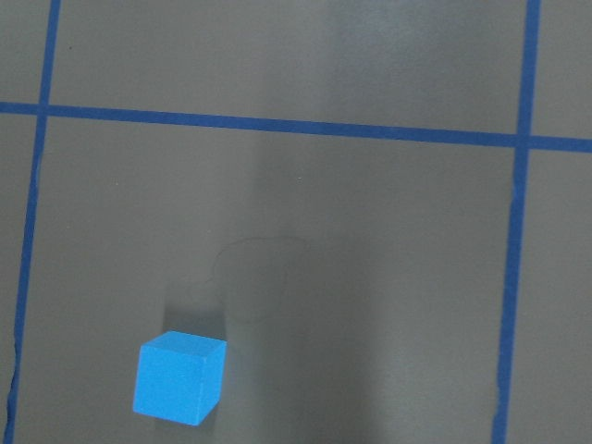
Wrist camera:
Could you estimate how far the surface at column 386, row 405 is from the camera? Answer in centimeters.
approx. 33.4 cm
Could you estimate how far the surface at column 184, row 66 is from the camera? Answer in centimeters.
approx. 36.5 cm
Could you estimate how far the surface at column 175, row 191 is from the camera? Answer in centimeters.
approx. 36.3 cm
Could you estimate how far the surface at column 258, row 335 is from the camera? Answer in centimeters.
approx. 35.0 cm
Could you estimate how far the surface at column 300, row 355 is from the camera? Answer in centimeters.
approx. 34.5 cm
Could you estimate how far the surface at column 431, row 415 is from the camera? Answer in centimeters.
approx. 32.8 cm
